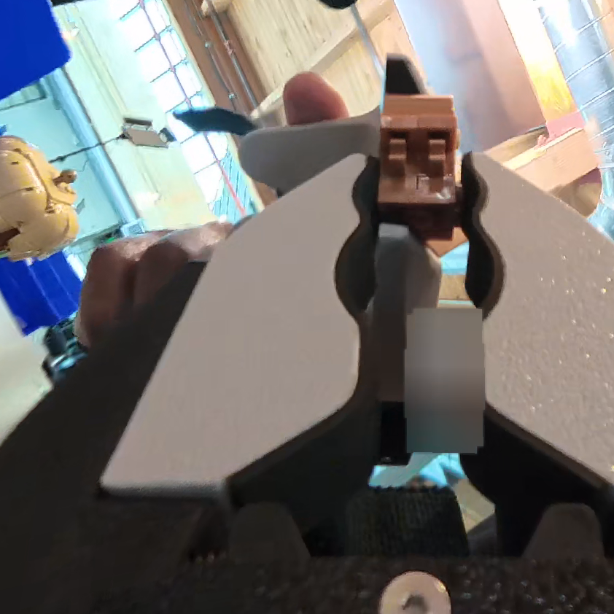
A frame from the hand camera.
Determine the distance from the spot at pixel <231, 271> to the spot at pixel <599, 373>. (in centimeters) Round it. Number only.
6
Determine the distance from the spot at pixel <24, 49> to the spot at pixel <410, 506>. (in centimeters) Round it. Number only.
28
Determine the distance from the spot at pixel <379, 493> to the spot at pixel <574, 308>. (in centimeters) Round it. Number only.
22
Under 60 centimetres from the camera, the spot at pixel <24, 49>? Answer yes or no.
yes
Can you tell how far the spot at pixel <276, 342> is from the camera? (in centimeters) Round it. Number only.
8
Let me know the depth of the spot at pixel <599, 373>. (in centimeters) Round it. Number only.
7
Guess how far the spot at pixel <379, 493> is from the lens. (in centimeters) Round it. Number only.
29
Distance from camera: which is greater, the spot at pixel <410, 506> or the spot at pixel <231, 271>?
spot at pixel <410, 506>
